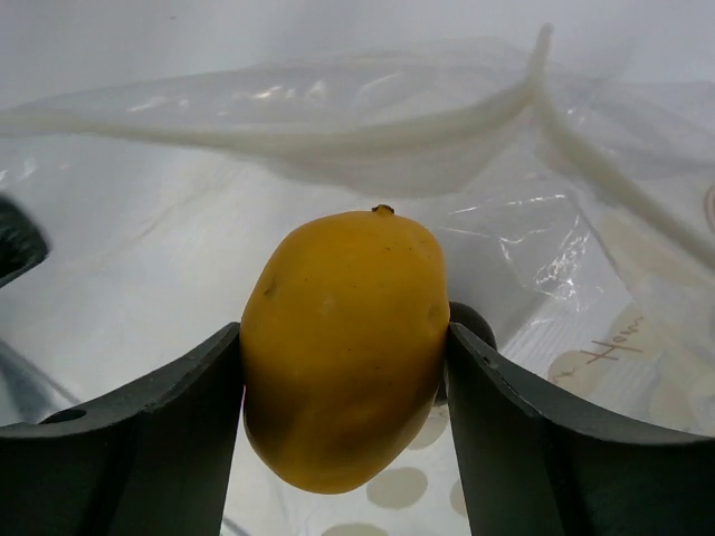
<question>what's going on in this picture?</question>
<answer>a gripper with two dark fingers is holding a shiny yellow-orange fruit above a pale surface, with a clear plastic bag behind it.</answer>
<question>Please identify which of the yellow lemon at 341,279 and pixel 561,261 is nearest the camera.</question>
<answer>The yellow lemon at 341,279.</answer>
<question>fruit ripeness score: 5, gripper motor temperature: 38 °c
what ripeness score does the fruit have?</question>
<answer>a score of 5</answer>
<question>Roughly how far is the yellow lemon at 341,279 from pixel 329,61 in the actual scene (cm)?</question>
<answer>23.0 centimetres.</answer>
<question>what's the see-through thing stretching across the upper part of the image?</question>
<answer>a clear plastic bag</answer>
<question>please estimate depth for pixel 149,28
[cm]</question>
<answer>31.4 centimetres.</answer>
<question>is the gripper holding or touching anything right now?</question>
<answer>yes, it's gripping a rounded yellow-orange fruit between its two fingers.</answer>
